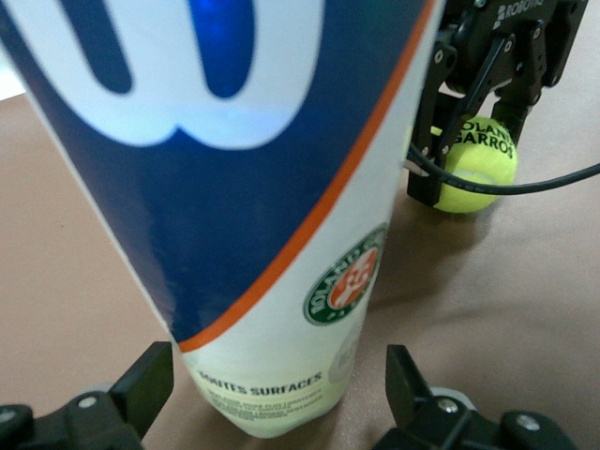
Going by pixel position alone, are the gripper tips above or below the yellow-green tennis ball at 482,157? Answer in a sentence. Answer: The gripper tips appear below the yellow-green tennis ball at 482,157 in the photo.
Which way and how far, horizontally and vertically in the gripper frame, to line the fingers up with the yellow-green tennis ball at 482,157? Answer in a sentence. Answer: Move the gripper 11.9 cm to the right and 10.1 cm up.
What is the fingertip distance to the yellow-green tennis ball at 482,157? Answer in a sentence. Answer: It's 16.8 cm.
